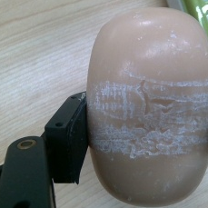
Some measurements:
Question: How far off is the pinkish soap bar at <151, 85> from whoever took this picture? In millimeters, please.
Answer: About 65 mm.

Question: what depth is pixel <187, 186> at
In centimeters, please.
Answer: About 7.4 cm.

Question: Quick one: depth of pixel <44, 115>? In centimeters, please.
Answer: About 15.5 cm.

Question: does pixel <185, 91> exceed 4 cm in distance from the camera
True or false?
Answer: True.

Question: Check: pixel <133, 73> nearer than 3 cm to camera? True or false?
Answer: False.

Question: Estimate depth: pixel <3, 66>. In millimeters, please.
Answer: About 156 mm.

